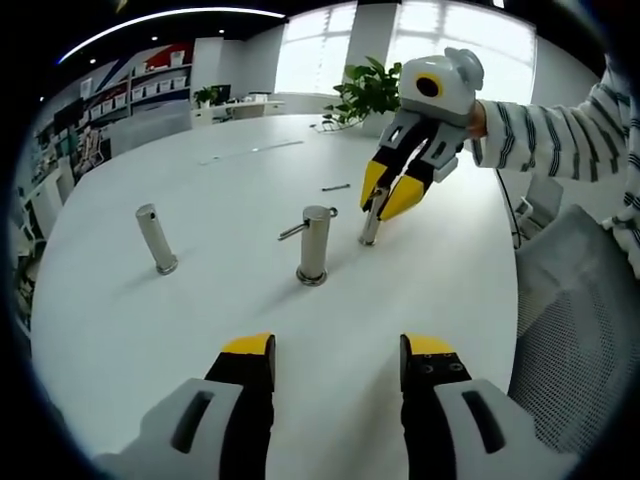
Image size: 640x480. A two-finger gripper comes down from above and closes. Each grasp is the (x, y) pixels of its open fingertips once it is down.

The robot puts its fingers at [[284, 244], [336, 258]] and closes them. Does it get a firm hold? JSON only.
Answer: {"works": true}

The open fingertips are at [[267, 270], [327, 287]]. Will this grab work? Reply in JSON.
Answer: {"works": false, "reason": "slips"}

